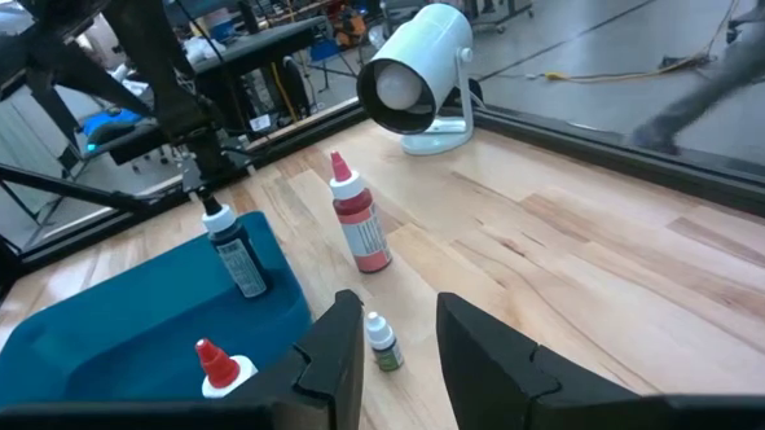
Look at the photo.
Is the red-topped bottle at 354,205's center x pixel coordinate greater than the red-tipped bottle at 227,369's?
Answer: Yes.
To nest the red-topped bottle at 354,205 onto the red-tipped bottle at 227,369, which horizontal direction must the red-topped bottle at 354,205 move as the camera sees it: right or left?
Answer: Left.
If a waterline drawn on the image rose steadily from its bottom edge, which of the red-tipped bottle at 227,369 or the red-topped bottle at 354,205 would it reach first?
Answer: The red-tipped bottle.
